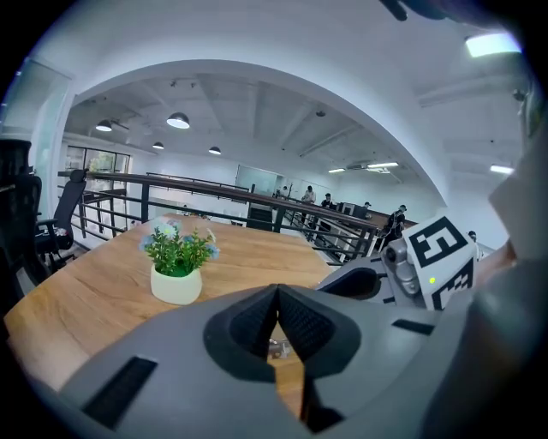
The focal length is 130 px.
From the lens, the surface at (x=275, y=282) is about 40.3 centimetres away.
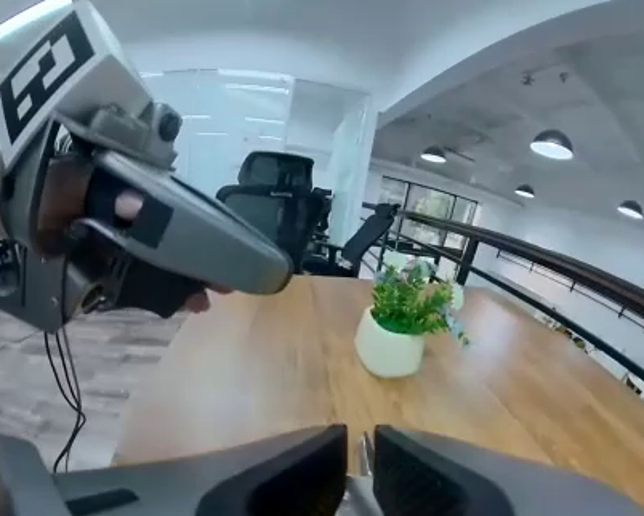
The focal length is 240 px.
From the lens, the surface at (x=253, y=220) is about 111.1 centimetres away.
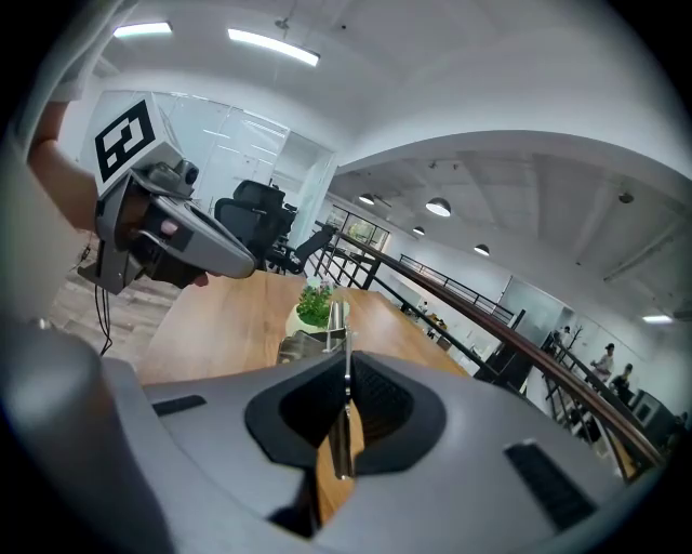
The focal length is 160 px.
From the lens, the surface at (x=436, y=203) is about 271.3 centimetres away.
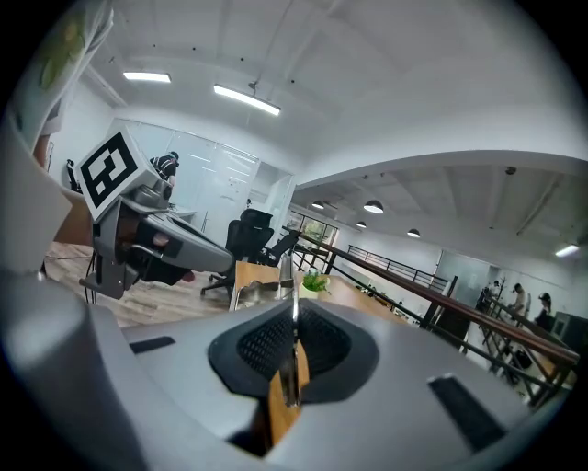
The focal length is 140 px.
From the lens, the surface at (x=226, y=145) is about 272.6 centimetres away.
